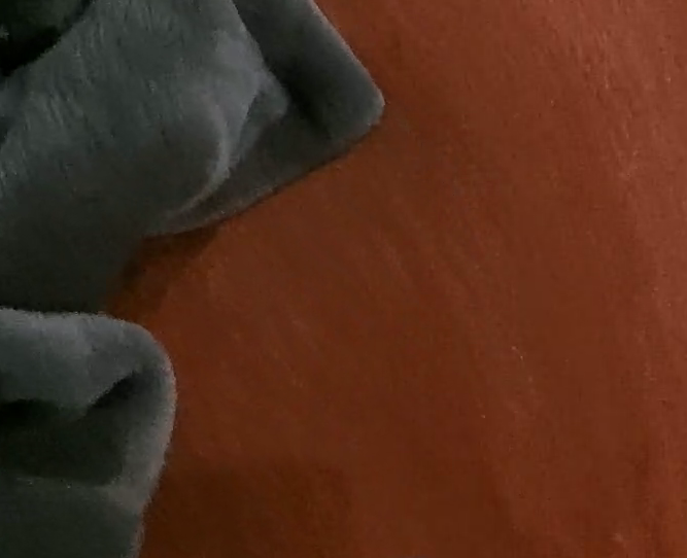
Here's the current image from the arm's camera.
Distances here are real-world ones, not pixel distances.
[INFO] Distance (pixel (453, 108), pixel (525, 176)): 0.029 m
[INFO] nearer of pixel (318, 498) and pixel (453, 108): pixel (318, 498)
[INFO] pixel (525, 176) camera distance: 0.174 m
[INFO] straight-line distance pixel (501, 354) to pixel (564, 67): 0.091 m
[INFO] pixel (501, 354) depth (from camera): 0.160 m
[INFO] nearer item, pixel (564, 67) vs pixel (640, 341): pixel (640, 341)
[INFO] camera depth of pixel (480, 480): 0.151 m
